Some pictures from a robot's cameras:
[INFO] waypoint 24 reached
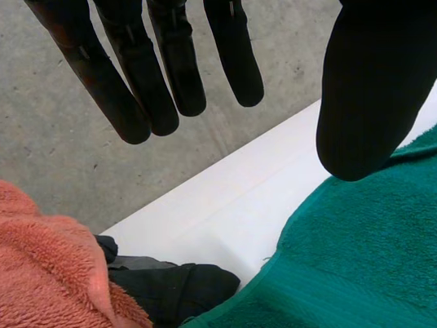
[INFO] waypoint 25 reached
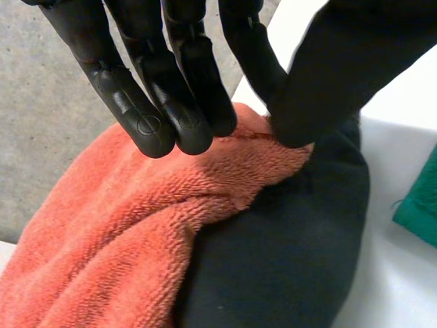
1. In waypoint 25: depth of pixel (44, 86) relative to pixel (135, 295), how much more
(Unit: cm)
Looks like 34.1 centimeters.
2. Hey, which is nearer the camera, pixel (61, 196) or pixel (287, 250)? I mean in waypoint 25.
Pixel (287, 250) is nearer.
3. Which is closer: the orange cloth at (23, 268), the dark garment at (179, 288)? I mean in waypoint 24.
The orange cloth is nearer the lens.
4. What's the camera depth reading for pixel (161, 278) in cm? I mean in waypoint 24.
Looks like 24.8 centimeters.
